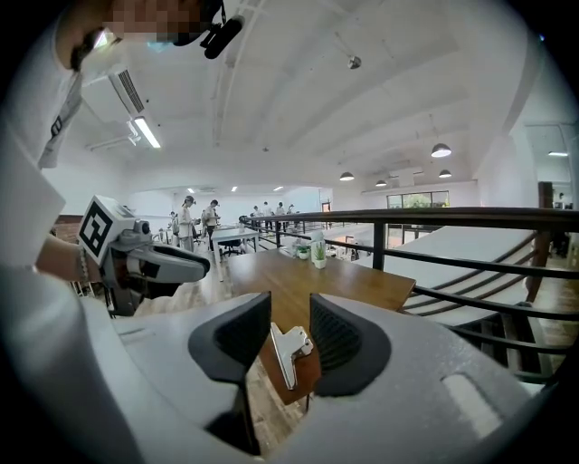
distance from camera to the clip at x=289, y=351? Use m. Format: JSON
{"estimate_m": 0.22}
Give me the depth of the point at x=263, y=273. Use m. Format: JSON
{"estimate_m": 0.68}
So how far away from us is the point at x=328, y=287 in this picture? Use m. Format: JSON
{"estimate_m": 0.49}
